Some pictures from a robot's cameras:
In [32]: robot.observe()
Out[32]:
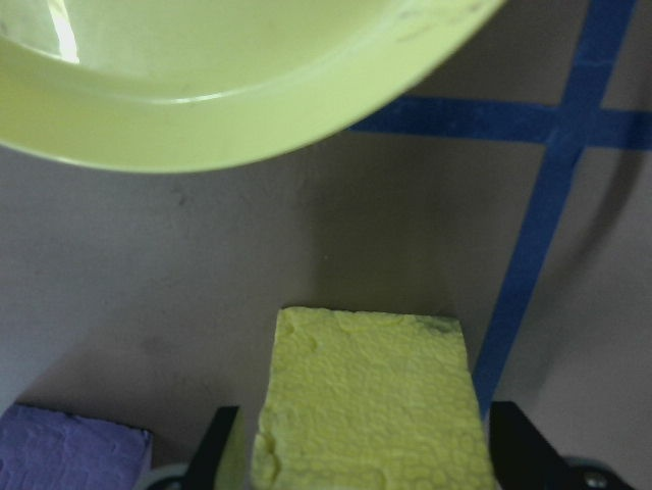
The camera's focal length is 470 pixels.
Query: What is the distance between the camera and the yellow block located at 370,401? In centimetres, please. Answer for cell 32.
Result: 12.6
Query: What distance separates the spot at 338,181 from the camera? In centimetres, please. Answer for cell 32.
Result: 13.1
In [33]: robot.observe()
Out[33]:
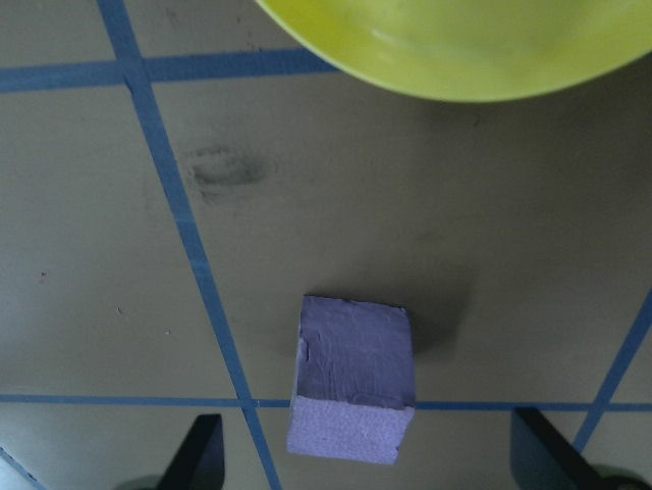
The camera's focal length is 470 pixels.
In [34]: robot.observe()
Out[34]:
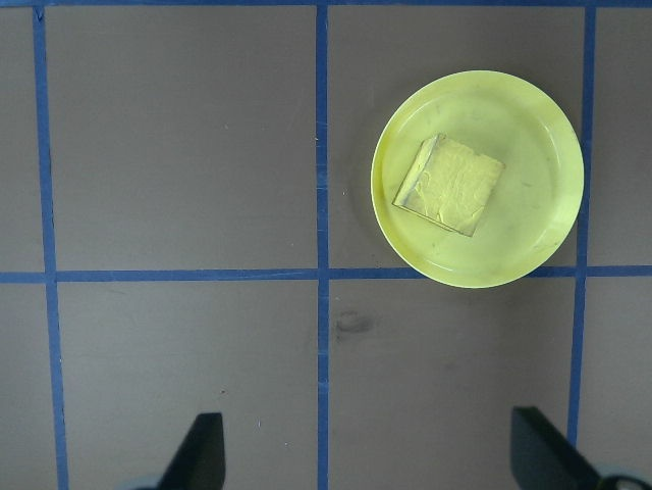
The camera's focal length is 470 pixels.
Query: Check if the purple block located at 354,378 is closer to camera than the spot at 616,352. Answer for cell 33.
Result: Yes.
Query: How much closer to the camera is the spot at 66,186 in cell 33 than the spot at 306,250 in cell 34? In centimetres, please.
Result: 20.1
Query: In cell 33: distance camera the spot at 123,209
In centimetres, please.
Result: 23.1
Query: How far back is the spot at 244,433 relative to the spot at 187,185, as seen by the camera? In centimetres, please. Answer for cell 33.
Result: 14.6
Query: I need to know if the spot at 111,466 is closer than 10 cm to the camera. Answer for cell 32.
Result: No.
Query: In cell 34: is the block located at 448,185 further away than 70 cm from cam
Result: No.
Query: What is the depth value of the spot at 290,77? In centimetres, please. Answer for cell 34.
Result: 41.0
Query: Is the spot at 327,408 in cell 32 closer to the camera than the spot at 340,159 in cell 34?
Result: Yes.
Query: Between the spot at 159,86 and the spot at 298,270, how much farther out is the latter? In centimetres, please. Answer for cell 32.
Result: 3.4
